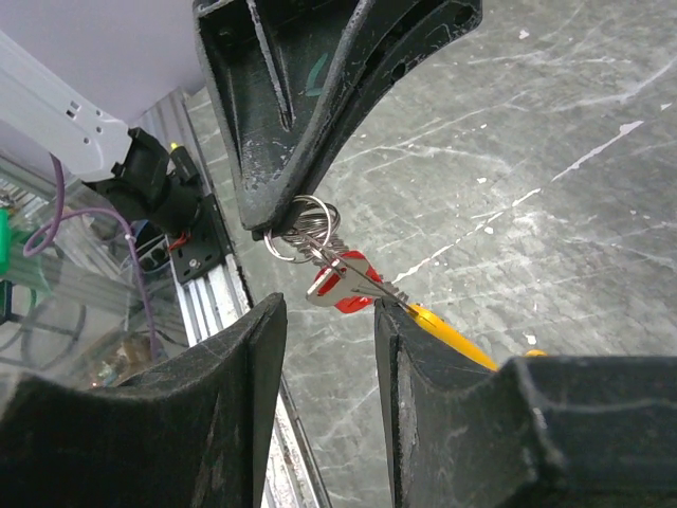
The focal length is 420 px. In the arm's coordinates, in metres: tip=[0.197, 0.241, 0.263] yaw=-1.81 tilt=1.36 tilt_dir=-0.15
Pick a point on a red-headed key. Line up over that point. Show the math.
Red-headed key: at (343, 284)
Spot straight below the gripper: (456, 391)
Gap right in the picture ≈ 0.001 m
Gap up in the picture ≈ 0.006 m
Picture right, in the arm's axes = (cos(yaw), sin(yaw)) = (cos(-1.81), sin(-1.81)) = (-0.237, -0.972)
Picture up, in the arm's axes = (-sin(yaw), cos(yaw)) = (0.972, -0.237)
Move = gap right · picture right + gap up · picture up = 0.001 · (-0.237, -0.972) + 0.006 · (0.972, -0.237) = (0.006, -0.002) m
Goal = tip + move = (0.197, 0.241) + (0.006, -0.002) = (0.203, 0.239) m
Distance to move = √(0.006² + (-0.002)²) = 0.006 m
Lined up to begin with (within 0.02 m)? 0.006 < 0.02, so yes
